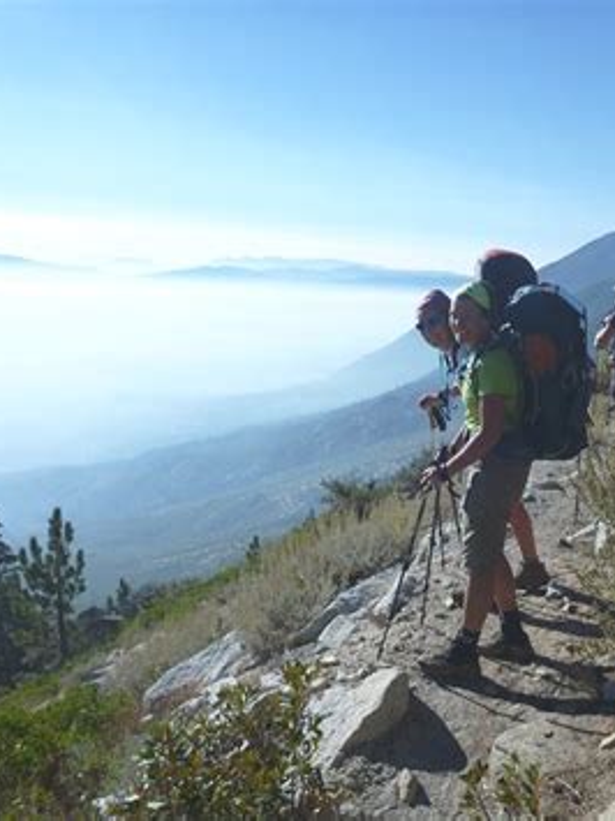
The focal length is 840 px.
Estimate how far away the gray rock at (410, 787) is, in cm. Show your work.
Endpoints: (408, 769), (409, 806)
Actual size ~ 16.7 cm
Apparent size = sqrt((409 - 408)**2 + (806 - 769)**2) = 37 px
Distance = focal length * actual size / apparent size = 840 * 16.7 / 37 = 379.1 cm
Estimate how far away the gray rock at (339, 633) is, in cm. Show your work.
Endpoints: (354, 614), (320, 648)
Actual size ~ 34.9 cm
Apparent size = sqrt((354 - 320)**2 + (648 - 614)**2) = 48 px
Distance = focal length * actual size / apparent size = 840 * 34.9 / 48 = 610.8 cm
